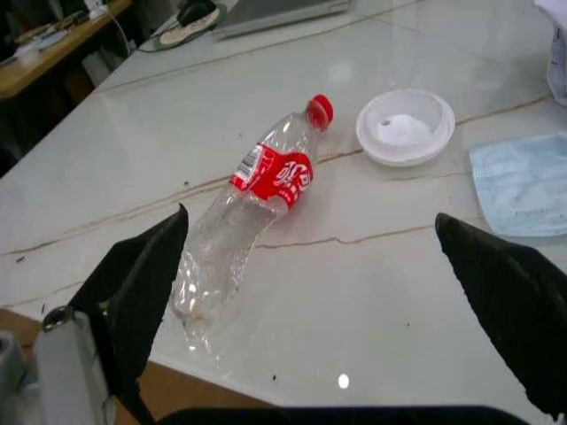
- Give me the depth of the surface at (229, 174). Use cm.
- The surface at (229, 174) sits about 34.9 centimetres away.
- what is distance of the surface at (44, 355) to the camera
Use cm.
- Maybe 6.2 centimetres.
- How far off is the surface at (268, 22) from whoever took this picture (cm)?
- It's 57.7 centimetres away.
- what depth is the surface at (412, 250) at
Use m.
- 0.229 metres or so.
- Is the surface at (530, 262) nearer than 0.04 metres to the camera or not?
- nope
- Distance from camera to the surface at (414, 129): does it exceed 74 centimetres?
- nope
